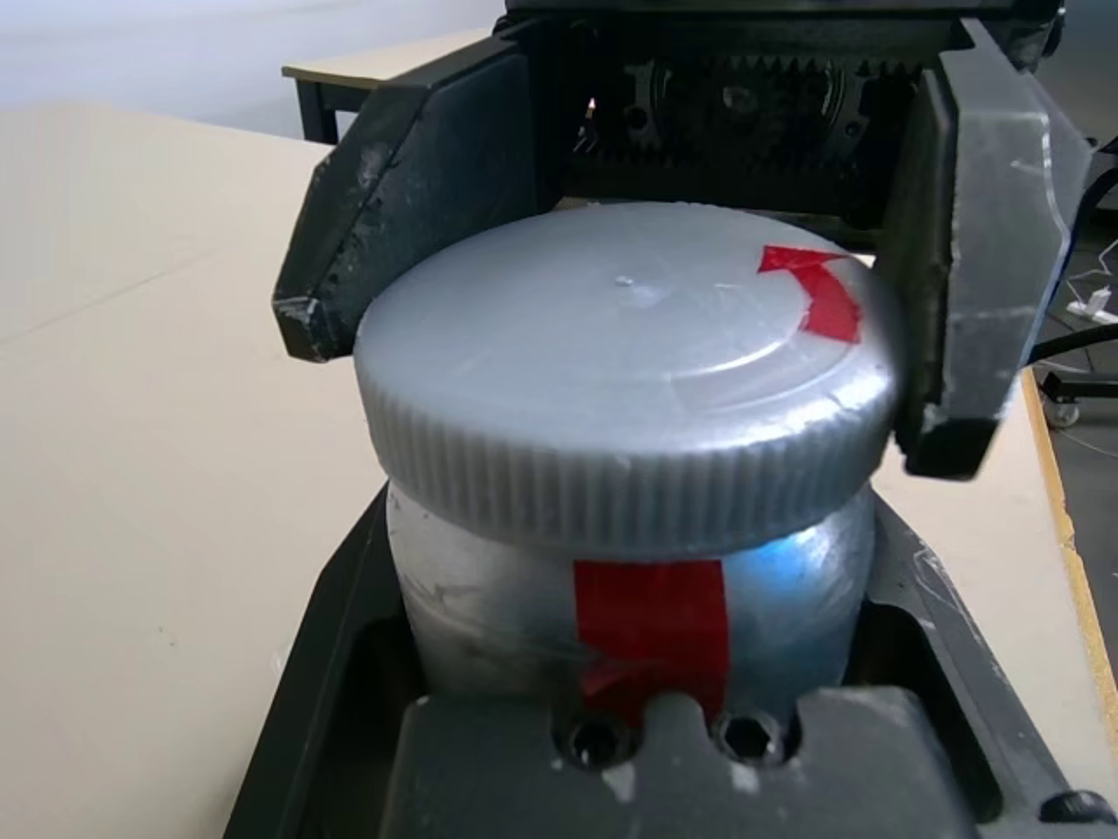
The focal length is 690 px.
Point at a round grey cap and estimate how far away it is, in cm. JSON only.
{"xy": [615, 380], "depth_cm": 6.4}
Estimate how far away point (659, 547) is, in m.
0.062
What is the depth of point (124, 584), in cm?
25.7
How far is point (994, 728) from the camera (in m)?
0.065
